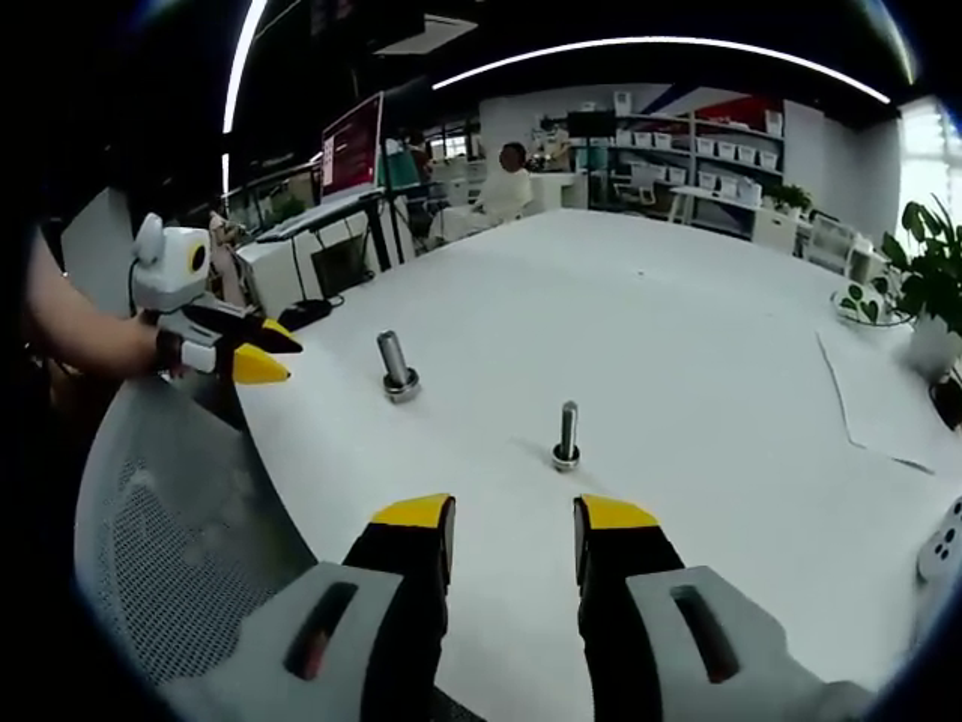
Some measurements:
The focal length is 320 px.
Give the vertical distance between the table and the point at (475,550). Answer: 0 millimeters
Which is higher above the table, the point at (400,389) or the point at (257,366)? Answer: the point at (257,366)
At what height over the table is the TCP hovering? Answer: 79 millimeters
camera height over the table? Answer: 198 millimeters
